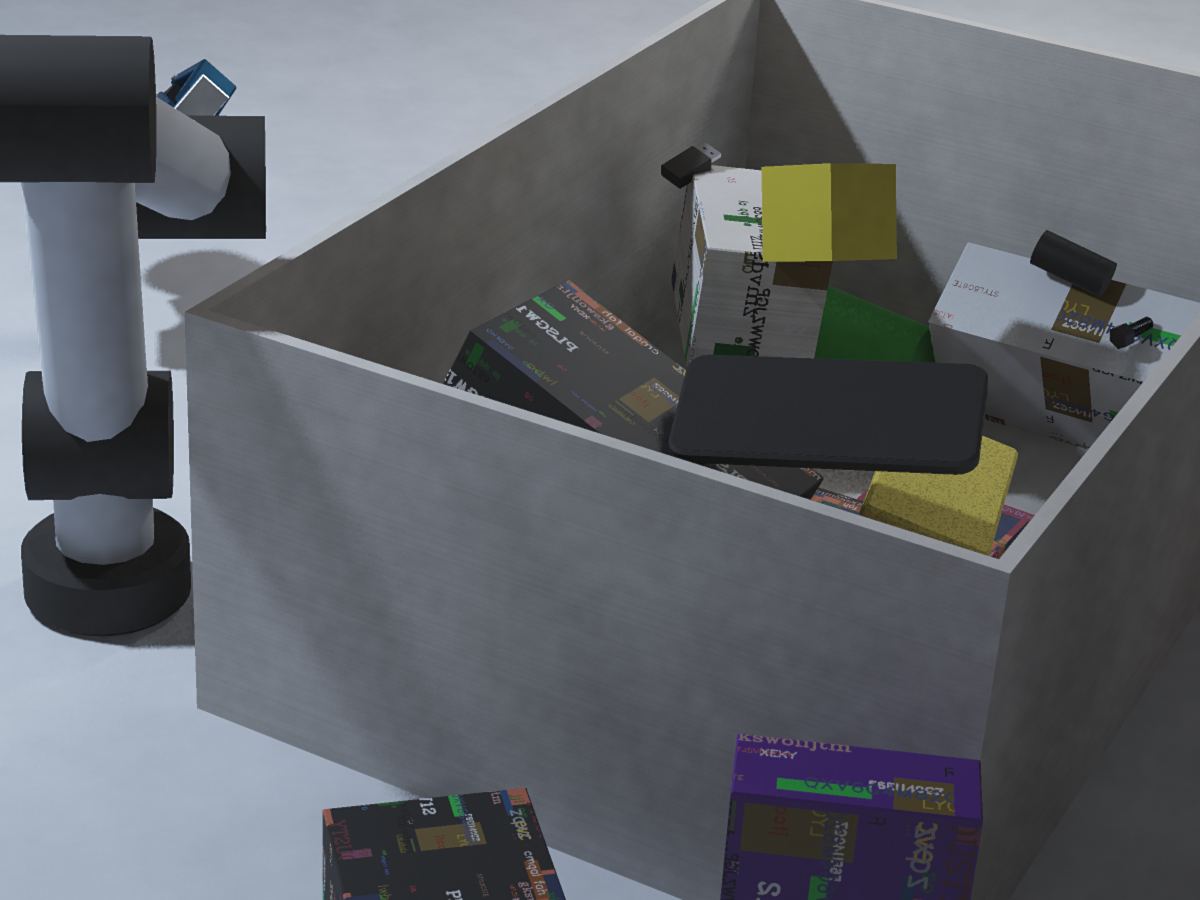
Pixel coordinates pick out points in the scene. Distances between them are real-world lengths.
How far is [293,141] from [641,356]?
711 mm

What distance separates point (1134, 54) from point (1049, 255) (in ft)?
2.478

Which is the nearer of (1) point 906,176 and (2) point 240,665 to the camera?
(2) point 240,665

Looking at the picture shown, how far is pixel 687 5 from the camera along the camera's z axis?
86.59 inches

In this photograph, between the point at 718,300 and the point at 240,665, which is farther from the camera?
the point at 718,300

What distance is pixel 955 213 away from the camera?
62.62 inches

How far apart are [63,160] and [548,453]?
10.07 inches

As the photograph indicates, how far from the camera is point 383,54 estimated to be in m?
2.053

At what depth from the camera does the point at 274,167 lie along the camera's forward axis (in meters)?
1.836

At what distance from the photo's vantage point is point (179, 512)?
55.21 inches

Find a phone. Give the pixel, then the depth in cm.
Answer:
[831,414], 118.3 cm

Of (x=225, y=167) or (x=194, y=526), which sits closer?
(x=194, y=526)

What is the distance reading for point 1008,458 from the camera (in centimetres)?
129.9

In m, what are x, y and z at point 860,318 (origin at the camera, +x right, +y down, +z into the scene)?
(0.158, -0.080, 1.507)

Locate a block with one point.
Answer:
[829, 212]

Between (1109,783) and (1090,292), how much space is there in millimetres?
349

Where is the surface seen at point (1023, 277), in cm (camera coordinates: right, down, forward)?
(25.3, -10.3, 148.4)

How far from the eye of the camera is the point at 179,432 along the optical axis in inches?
58.36

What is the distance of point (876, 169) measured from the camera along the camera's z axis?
53.20 inches
